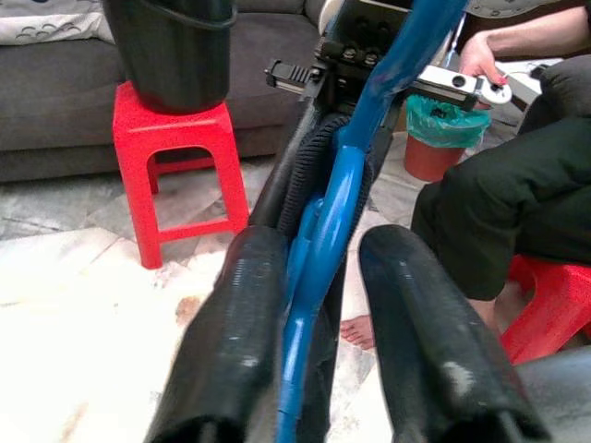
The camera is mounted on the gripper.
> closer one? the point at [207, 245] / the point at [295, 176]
The point at [295, 176] is closer to the camera.
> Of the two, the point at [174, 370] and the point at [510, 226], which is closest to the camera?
That would be the point at [174, 370].
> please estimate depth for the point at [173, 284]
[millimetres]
Close to 1039 mm.
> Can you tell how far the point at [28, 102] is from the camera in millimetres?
I'd say 1002 mm.
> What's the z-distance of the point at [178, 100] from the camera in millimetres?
About 886 mm.
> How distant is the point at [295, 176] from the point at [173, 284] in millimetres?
Estimated: 987 mm.
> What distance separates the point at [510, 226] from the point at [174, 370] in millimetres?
roughly 619 mm
